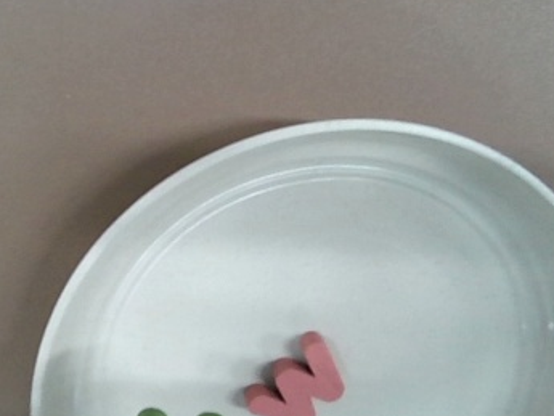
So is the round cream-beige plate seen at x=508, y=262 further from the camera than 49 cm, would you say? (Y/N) N
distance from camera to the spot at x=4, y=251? 19.4 cm or so.
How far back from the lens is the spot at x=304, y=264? 20.9 cm from the camera.
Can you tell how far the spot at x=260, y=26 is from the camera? 19.2 cm or so.
